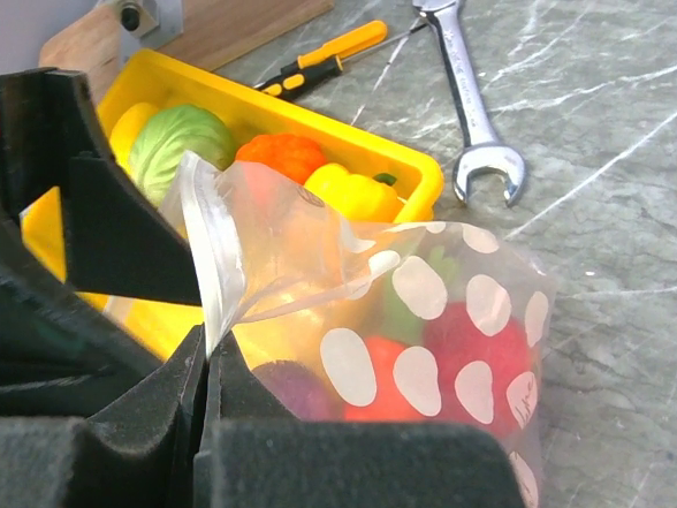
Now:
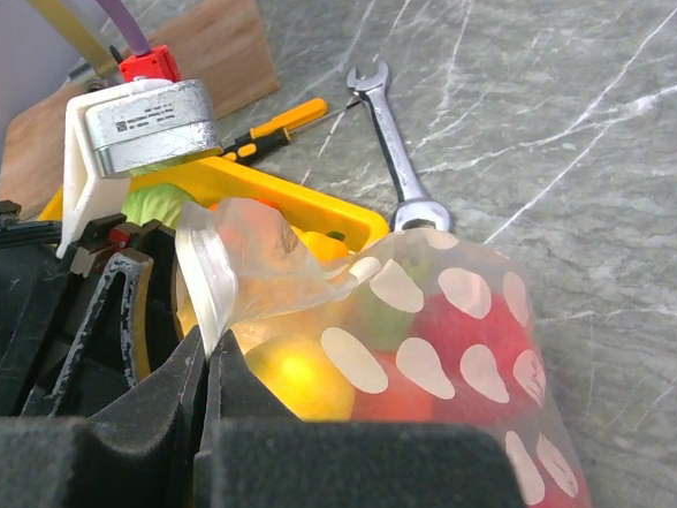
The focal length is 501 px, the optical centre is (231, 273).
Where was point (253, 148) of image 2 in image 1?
[301, 79]
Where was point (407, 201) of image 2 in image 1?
[474, 145]
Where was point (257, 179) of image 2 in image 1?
[298, 116]
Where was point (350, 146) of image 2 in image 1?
[412, 79]
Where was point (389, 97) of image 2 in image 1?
[463, 19]
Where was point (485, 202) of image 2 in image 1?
[569, 149]
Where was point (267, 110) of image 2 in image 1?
[318, 34]
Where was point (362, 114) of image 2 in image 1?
[428, 40]
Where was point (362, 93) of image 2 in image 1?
[429, 15]
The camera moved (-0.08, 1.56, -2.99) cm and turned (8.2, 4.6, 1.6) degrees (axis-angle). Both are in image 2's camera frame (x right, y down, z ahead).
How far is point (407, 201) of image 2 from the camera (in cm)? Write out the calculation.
Same point in image 1: (474, 145)
Lens distortion: small
Corrected for the turn = (474, 145) rotated by (-8.2, -4.6, -1.6) degrees = (418, 216)
Shift in y = 216 - 201 = 15 px
Pixels from centre = 216 - 273 = -57 px
Depth = (focal length * move down - pixels from centre * move ahead) / shift = (501 * 1.56 - (-57) * (-2.99)) / 15 = (781.56 - 170.43) / 15 = 611.13 / 15 = 40.7 cm
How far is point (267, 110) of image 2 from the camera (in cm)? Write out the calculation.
Same point in image 1: (318, 34)
Lens distortion: small
Corrected for the turn = (318, 34) rotated by (-8.2, -4.6, -1.6) degrees = (268, 117)
Shift in y = 117 - 110 = 7 px, too small to triangulate
Depth by eye ~ 54.8 cm
